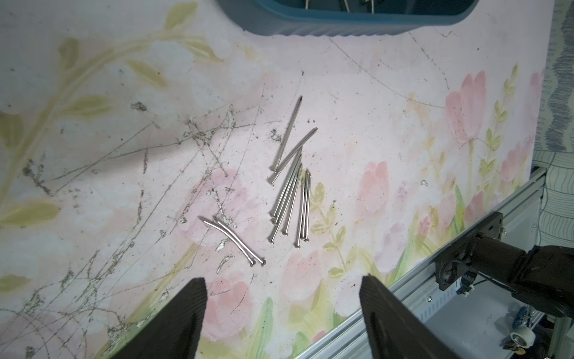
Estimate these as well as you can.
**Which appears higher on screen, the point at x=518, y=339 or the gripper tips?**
The gripper tips are higher in the camera image.

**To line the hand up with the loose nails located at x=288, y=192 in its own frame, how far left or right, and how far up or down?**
Go 6 millimetres right and 24 millimetres down.

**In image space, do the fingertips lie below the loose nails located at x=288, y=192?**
Yes.

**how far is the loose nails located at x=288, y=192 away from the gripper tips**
Distance is 124 millimetres.

